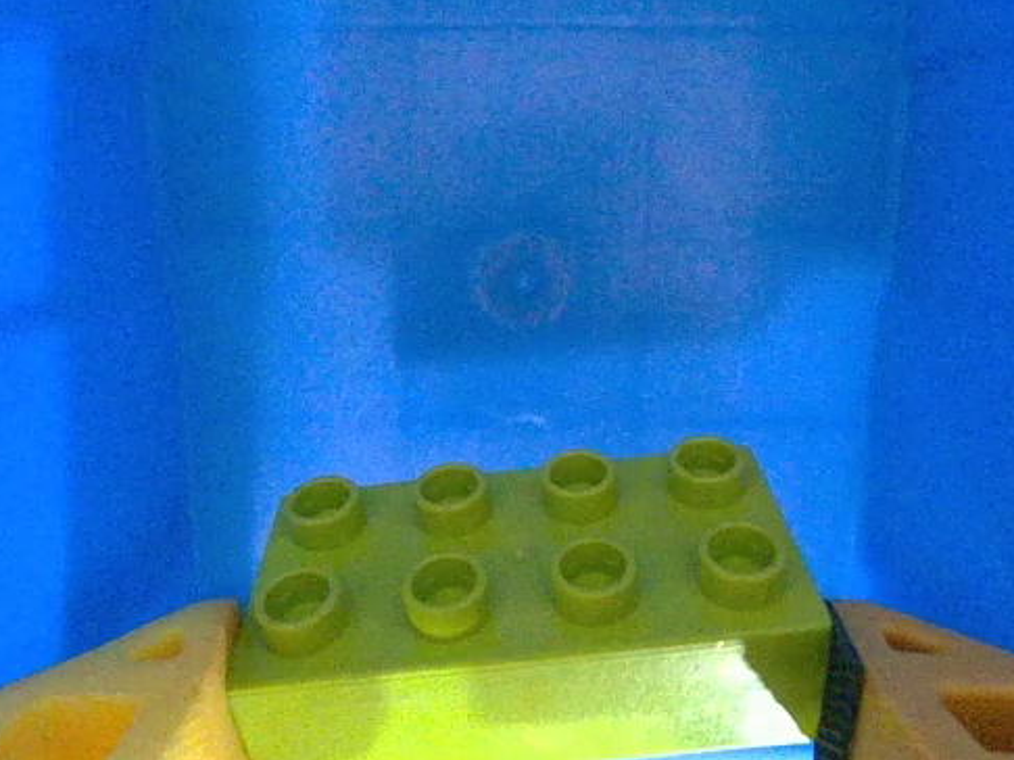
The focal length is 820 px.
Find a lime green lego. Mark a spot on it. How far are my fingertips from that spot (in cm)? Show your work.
Where the fingertips would meet: at (537, 656), depth ≈ 9.3 cm
Lime green lego: at (578, 610), depth ≈ 8.2 cm
Ahead = object depth - fingertip depth = 8.2 - 9.3 = -1.1 cm
Right of the fingertips ≈ 0.4 cm
Down from the fingertips ≈ -0.9 cm
Total distance = sqrt(ahead^2 + right^2 + down^2) = sqrt((-1.1)^2 + 0.4^2 + (-0.9)^2) = 1.5 cm
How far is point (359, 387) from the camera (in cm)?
14.8
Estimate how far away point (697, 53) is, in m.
0.136
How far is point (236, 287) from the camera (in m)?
0.144
